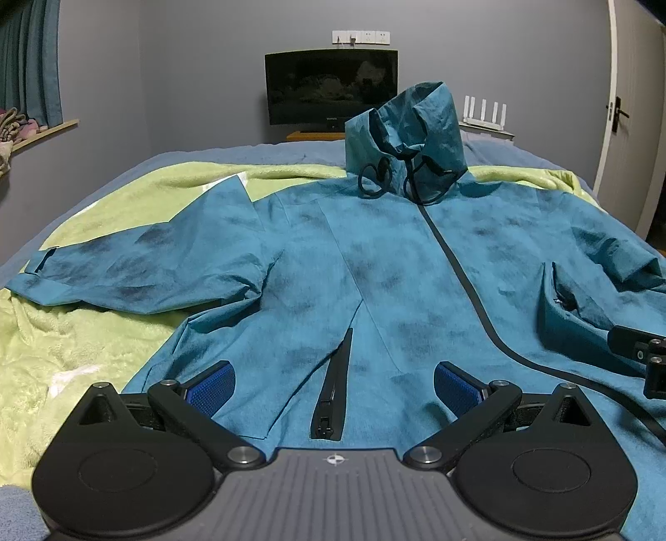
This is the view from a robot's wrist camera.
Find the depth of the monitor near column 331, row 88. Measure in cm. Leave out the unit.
185.1
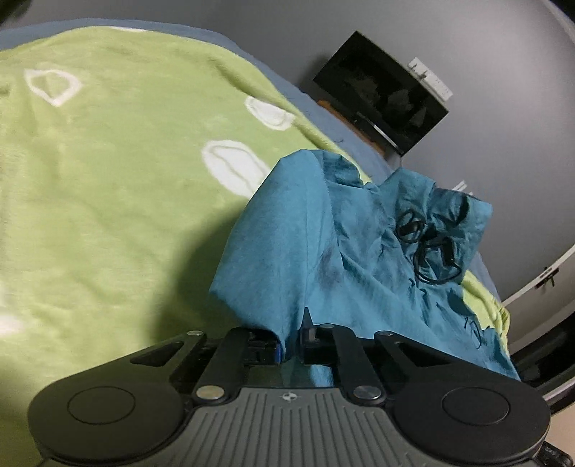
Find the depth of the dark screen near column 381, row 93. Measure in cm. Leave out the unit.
166.3
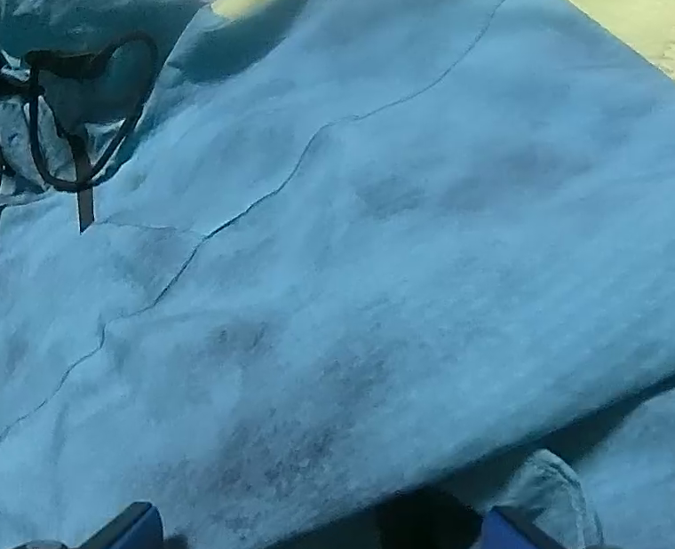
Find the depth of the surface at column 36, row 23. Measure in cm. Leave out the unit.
42.9
